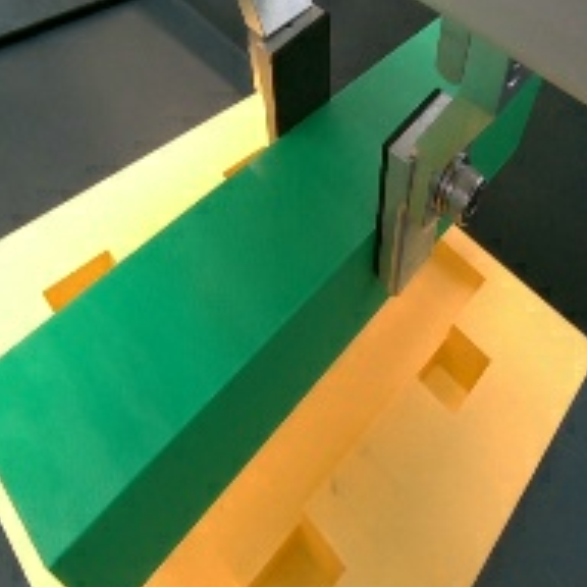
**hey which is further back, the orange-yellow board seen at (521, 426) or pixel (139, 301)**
The orange-yellow board seen at (521, 426)

